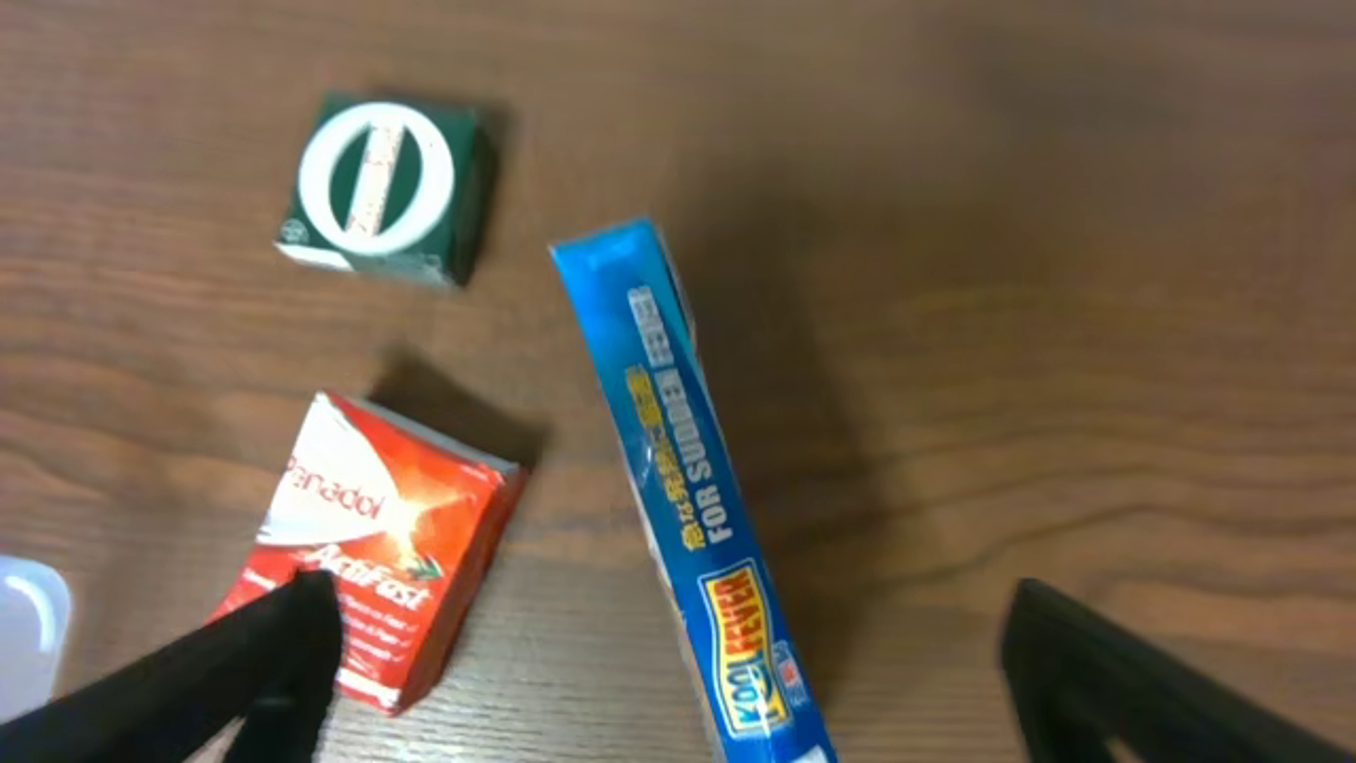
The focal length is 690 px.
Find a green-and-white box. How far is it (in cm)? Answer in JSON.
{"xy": [393, 172], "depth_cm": 24.6}
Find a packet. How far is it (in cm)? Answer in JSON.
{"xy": [765, 728], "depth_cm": 15.2}
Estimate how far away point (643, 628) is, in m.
0.245
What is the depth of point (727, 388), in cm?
25.7
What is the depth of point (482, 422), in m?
0.258
